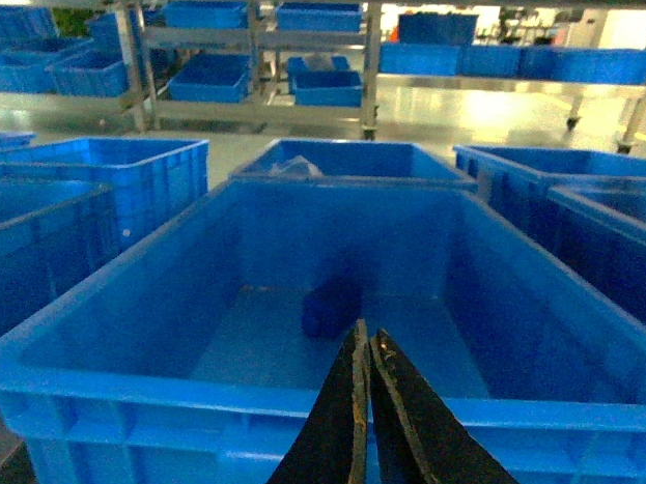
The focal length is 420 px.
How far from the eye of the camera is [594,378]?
239mm

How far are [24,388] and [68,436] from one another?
0.092 ft

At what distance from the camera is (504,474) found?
62mm

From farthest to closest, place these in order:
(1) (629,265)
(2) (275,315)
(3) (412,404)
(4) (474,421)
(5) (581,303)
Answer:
1. (2) (275,315)
2. (1) (629,265)
3. (5) (581,303)
4. (4) (474,421)
5. (3) (412,404)

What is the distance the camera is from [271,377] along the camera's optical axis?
429 mm

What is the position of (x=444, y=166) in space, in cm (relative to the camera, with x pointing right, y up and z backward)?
(20.5, 12.9, -70.6)

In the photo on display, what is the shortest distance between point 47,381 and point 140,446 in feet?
0.147

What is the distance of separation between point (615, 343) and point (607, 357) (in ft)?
0.036

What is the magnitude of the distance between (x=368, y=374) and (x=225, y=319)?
0.464 metres

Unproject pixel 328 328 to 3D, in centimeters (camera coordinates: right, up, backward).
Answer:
(0.6, -10.0, -48.1)

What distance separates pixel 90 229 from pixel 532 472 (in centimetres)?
49.6

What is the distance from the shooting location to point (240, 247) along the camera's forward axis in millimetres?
580

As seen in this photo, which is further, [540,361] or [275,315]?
[275,315]

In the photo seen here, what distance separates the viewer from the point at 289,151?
1.002 metres

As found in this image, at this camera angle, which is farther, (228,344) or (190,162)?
(190,162)

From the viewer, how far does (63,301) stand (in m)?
0.231

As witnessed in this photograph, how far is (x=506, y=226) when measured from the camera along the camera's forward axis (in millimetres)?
392

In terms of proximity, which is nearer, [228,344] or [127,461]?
[127,461]

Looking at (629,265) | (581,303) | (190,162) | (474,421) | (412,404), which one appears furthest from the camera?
(190,162)

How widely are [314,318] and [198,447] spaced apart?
12.41 inches

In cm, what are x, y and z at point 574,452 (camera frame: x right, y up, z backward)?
(10.0, -8.4, -16.1)

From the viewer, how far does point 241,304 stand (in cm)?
55.9

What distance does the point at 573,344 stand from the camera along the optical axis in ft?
0.863
